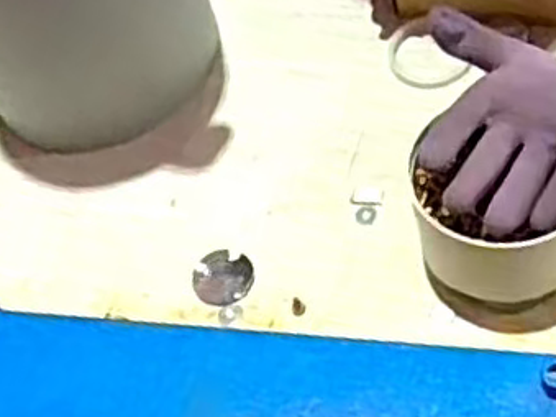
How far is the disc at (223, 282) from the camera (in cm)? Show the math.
Edges: (191, 278), (254, 278)
Actual size ≈ 3.9 cm
Size in the image = 254 - 191 = 63 px
Focal length ≈ 990 px
Distance from the camera = focal length × actual size / size in the image = 990 × 3.9 / 63 = 61.3 cm
